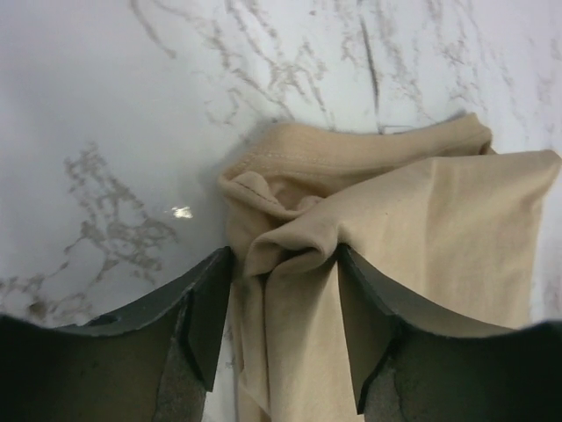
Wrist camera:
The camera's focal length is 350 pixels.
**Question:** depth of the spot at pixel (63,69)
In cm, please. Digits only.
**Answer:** 11.2

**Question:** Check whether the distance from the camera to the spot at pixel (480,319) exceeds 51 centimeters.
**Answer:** nope

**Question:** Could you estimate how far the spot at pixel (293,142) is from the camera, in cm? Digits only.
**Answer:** 15.9

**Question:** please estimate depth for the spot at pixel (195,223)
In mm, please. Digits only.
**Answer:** 144

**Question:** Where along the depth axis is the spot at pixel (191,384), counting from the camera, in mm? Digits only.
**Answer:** 94

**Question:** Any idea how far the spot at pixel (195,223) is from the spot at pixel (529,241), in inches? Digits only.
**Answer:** 9.7

